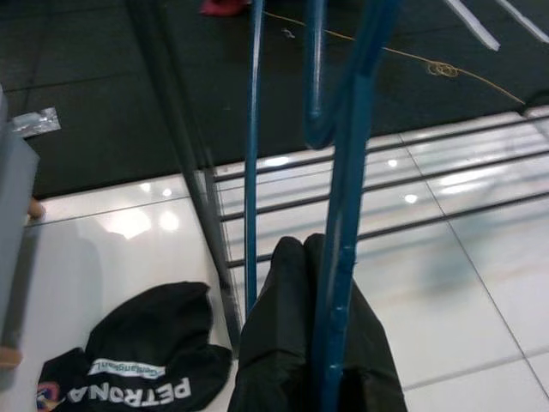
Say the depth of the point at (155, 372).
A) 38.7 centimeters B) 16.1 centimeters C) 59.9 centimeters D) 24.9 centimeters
C
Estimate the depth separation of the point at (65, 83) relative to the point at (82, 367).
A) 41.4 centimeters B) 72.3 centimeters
A
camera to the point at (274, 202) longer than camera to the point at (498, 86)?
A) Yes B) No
B
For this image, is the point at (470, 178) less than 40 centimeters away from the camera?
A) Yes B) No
B
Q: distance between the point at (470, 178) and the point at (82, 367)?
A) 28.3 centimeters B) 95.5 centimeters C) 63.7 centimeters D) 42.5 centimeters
B
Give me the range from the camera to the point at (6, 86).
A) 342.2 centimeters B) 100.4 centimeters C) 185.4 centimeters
B
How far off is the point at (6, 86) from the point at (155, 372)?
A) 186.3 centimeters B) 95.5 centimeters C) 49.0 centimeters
B
